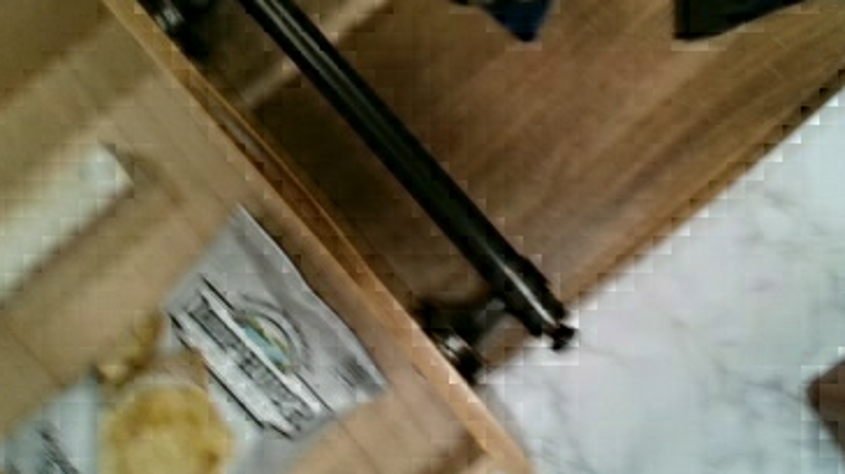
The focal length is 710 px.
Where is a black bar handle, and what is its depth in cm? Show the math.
Position in the image: (510, 273)
Endpoints: (371, 148), (401, 122)
Size in pixels = √((401 − 371)² + (148 − 122)²) = 40 px
True size ≈ 2.0 cm
Depth = focal length × true size ÷ size in pixels = 710 × 2.0 ÷ 40 = 35.5 cm
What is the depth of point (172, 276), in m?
0.408
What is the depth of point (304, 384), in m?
0.372
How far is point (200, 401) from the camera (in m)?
0.365
